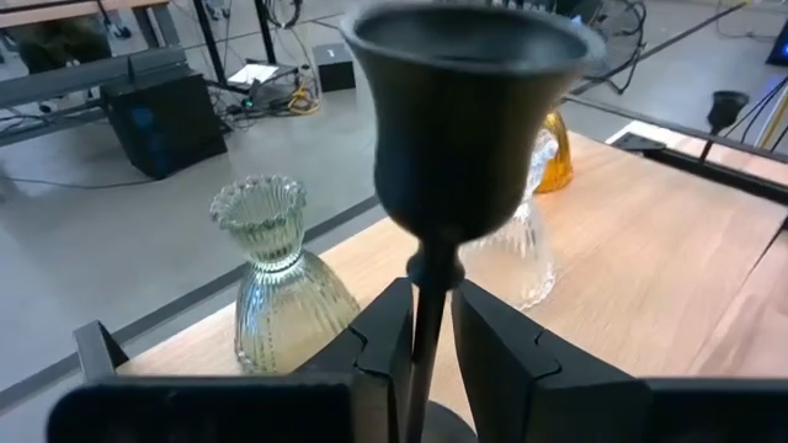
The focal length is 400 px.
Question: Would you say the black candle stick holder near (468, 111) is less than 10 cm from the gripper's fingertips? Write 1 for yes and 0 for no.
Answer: 1

